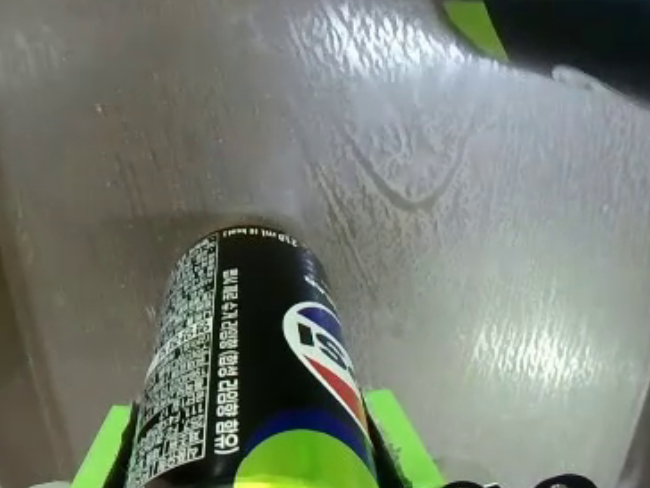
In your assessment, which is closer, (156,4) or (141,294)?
(156,4)

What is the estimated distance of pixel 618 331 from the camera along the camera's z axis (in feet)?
0.79

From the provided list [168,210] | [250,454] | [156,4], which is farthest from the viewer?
[168,210]

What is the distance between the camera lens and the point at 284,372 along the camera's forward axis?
0.12 meters

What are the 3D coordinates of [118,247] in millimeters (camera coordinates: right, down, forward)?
(-64, 1, 195)

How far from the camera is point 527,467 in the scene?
0.26m

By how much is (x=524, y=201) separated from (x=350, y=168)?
61mm

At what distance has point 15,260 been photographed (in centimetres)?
19.1

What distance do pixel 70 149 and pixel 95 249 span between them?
33 millimetres

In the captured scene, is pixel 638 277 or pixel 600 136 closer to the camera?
pixel 600 136

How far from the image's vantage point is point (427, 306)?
0.22 meters

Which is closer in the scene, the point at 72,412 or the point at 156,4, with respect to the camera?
the point at 156,4

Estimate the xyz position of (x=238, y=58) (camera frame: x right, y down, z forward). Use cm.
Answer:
(-2.4, -5.3, 17.7)

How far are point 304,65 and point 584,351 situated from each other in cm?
15.4

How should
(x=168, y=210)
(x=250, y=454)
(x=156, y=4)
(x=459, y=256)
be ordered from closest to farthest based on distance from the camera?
(x=250, y=454) < (x=156, y=4) < (x=168, y=210) < (x=459, y=256)

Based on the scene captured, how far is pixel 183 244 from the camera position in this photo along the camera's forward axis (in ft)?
0.65

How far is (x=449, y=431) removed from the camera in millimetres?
245

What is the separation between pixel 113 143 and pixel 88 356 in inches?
3.01

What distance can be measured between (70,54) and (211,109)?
0.145 ft

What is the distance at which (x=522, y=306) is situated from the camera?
0.23 m

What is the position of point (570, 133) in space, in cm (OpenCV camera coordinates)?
(8.1, -3.5, 20.1)

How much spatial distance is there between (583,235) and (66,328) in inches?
7.12

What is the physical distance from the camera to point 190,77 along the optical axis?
177mm
